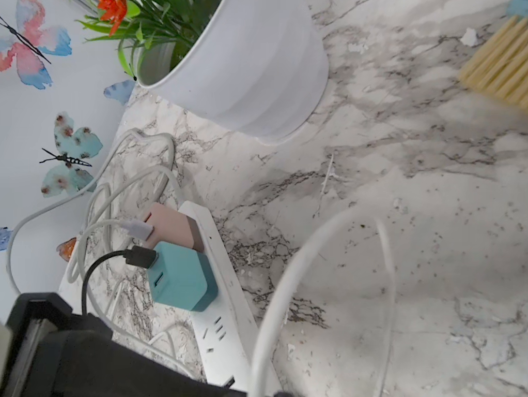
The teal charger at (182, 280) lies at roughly twenty-five centimetres from the camera.
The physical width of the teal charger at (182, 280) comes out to five centimetres.
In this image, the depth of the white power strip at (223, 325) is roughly twenty-five centimetres.
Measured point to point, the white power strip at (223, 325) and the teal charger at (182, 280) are four centimetres apart.
